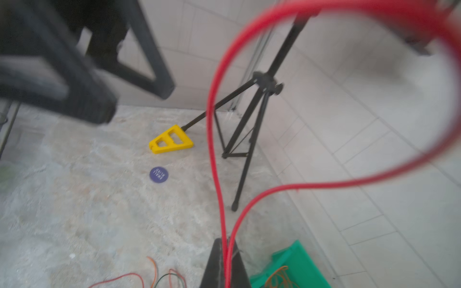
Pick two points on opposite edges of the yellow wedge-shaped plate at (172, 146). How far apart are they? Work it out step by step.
Physical span: about 11.5 cm
Edges: (157, 153), (185, 134)
Apparent span = sqrt((185 - 157)^2 + (153 - 134)^2) = 34 px
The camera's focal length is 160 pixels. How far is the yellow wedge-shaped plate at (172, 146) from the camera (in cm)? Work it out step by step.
Depth = focal length * physical span / apparent span = 160 * 11.5 / 34 = 54.1 cm
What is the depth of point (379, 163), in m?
0.391
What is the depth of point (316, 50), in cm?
49.8
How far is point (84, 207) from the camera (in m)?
0.351
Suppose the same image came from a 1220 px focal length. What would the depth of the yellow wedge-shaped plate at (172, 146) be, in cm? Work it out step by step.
Depth = focal length * physical span / apparent span = 1220 * 11.5 / 34 = 412.6 cm
